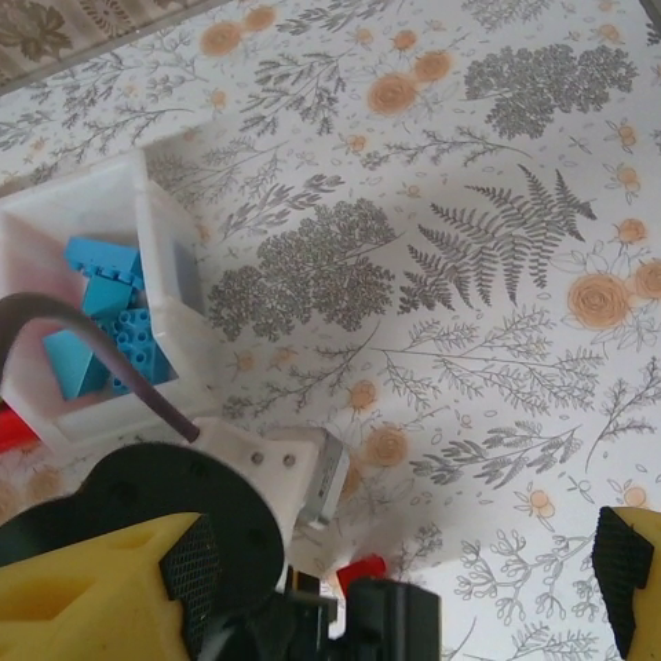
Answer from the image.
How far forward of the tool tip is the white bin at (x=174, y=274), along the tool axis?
Roughly 282 millimetres
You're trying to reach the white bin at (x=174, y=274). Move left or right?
Left
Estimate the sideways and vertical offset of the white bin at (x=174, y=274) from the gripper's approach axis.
Left 153 millimetres, down 50 millimetres
